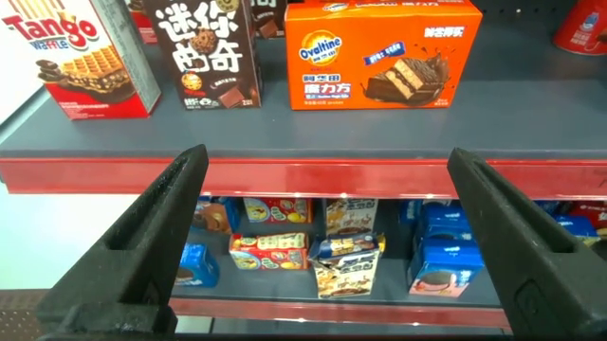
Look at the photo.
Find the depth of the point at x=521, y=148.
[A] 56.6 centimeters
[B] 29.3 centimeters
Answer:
B
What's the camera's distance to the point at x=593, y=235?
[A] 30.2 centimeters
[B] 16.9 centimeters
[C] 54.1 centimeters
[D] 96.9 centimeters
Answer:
C
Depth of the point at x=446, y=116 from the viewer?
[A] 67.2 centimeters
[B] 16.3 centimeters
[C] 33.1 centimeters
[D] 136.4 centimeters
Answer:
C
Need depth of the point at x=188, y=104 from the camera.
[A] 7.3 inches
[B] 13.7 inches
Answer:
B
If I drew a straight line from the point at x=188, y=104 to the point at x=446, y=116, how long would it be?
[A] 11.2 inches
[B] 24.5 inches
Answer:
A
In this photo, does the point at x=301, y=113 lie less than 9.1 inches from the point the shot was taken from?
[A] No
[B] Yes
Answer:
A
